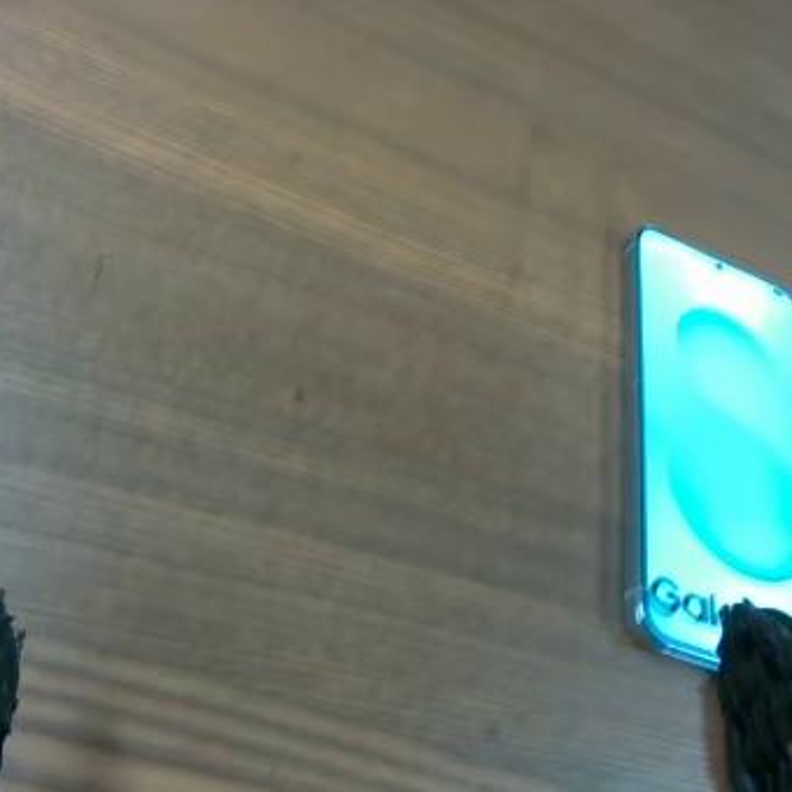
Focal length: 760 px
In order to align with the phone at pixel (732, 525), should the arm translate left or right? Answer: My answer: right.
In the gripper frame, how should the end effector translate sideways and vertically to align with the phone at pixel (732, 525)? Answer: Shift 9.7 cm to the right and 5.7 cm down.
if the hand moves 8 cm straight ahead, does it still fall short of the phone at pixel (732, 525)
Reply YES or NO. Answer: YES
